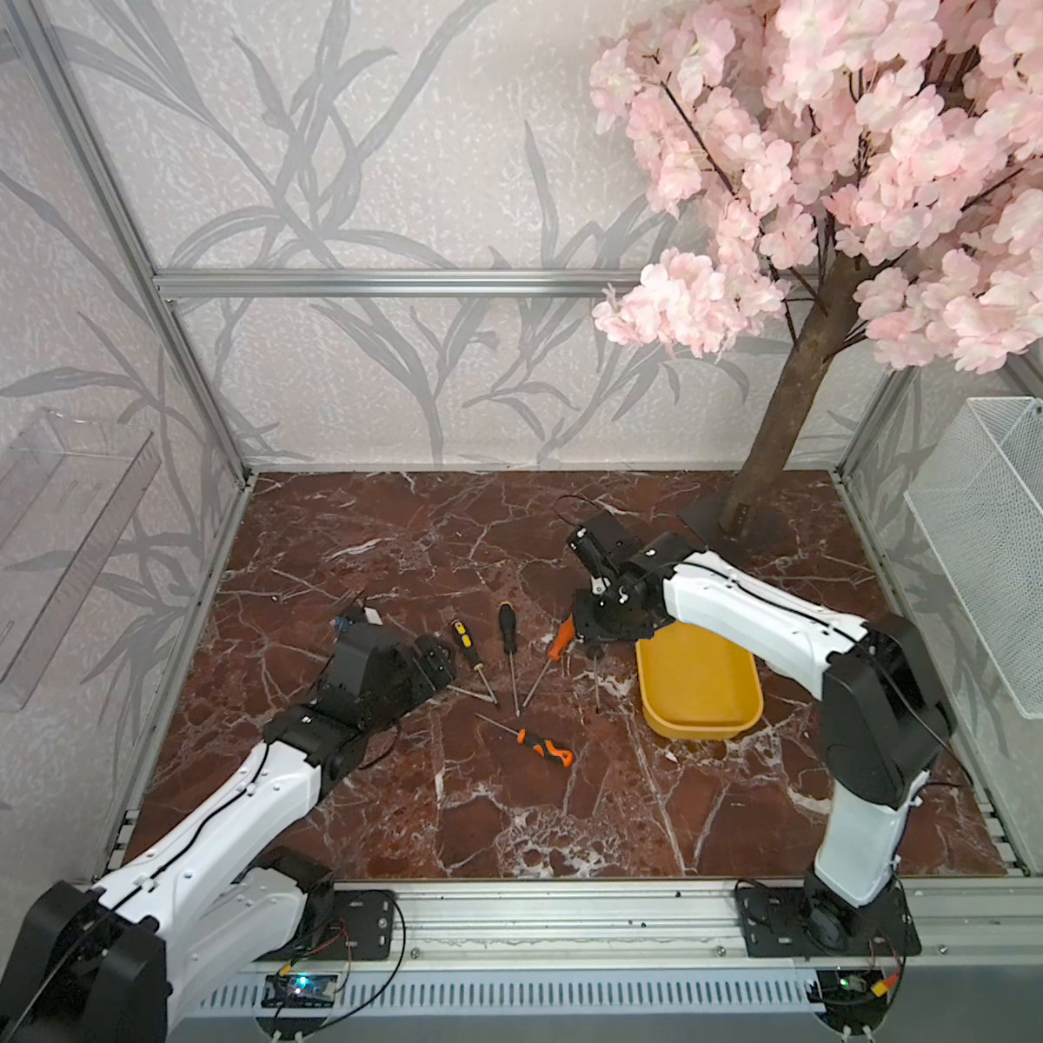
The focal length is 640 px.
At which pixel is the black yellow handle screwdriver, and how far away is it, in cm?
(461, 628), 98.4 cm
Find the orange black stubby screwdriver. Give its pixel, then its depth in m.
(564, 758), 0.858 m
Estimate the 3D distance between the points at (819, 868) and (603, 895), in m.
0.263
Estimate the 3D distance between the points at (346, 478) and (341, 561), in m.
0.201
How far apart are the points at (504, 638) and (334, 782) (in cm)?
41.6
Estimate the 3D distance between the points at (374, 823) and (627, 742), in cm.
35.4
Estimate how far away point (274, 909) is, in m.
0.596
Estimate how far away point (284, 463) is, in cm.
126.3
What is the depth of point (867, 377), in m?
1.124
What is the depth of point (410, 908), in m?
0.790
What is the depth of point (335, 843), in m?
0.811
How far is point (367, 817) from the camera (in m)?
0.830
